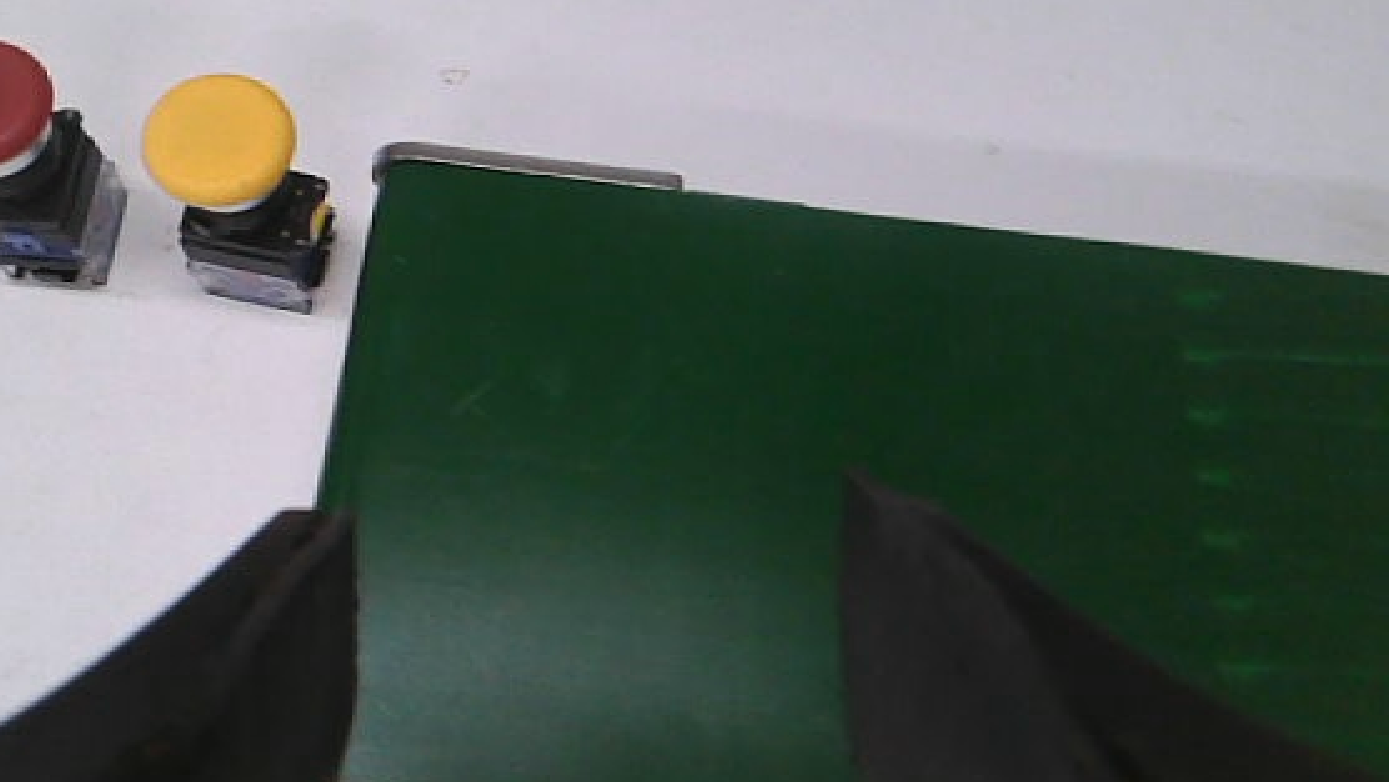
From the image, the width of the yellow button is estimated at 3.8 centimetres.
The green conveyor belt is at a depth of 29.7 centimetres.
